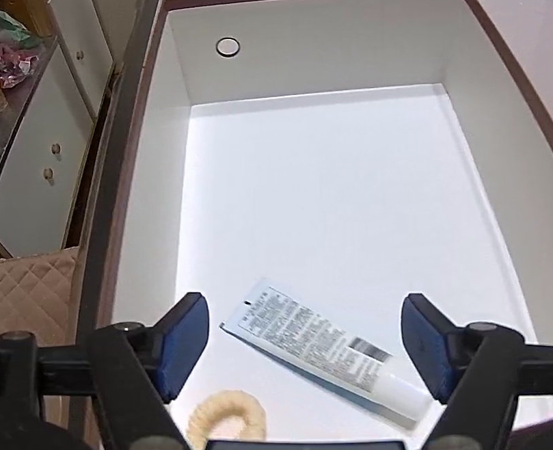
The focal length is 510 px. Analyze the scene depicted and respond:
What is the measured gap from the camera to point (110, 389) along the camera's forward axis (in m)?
0.079

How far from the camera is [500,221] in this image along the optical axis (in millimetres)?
347

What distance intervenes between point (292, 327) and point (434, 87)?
0.875 feet

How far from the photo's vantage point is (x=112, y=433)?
6.7cm

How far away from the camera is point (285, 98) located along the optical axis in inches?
17.84

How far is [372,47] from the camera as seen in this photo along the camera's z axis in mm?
412

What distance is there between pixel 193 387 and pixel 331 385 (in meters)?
0.086

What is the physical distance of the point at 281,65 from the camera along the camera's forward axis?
426 millimetres

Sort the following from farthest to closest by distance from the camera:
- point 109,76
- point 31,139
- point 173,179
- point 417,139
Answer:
point 109,76, point 31,139, point 417,139, point 173,179

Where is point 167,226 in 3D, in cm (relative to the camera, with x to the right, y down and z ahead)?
(-7.6, 0.1, 34.6)

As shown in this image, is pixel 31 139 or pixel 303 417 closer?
pixel 303 417

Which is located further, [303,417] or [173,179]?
[173,179]

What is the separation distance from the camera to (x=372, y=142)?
16.23 inches

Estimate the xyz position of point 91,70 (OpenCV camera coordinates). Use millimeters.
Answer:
(-537, -433, 1350)

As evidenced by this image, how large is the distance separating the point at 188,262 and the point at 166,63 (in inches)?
5.86

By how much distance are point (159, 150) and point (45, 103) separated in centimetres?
90.0

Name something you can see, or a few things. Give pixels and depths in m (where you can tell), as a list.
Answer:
- white tube [322,353]: 0.293 m
- cream ring [228,413]

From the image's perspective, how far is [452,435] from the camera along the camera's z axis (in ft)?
0.203
